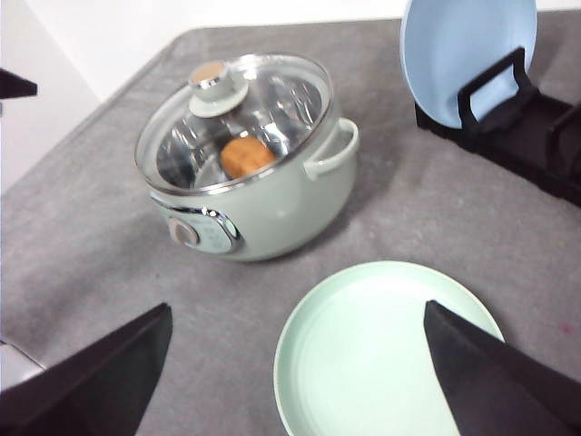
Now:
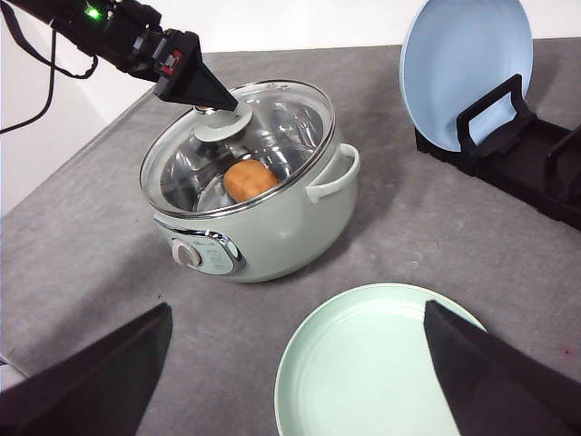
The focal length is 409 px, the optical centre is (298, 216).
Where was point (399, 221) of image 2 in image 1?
[399, 199]
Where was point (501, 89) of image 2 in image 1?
[503, 62]
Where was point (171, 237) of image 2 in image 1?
[168, 216]
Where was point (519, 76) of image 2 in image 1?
[522, 49]
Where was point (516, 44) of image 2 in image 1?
[520, 15]
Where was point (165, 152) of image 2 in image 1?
[161, 128]
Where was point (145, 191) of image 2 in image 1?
[141, 169]
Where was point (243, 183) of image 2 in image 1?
[241, 160]
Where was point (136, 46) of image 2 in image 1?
moved
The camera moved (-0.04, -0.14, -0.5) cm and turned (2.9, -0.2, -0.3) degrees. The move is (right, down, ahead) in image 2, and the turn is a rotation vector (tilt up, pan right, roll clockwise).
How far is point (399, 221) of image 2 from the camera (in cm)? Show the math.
In image 1: (399, 199)
Lens distortion: small
With the camera's turn undone = (399, 199) rotated by (-2.9, 0.2, 0.3) degrees = (400, 220)
Shift in x = 400 - 399 = 1 px, too small to triangulate
Depth ≈ 50.2 cm
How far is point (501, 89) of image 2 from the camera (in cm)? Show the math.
In image 1: (503, 62)
Lens distortion: small
With the camera's turn undone = (503, 62) rotated by (-2.9, 0.2, 0.3) degrees = (502, 86)
Shift in y = 86 - 89 = -3 px, too small to triangulate
Depth ≈ 49.8 cm
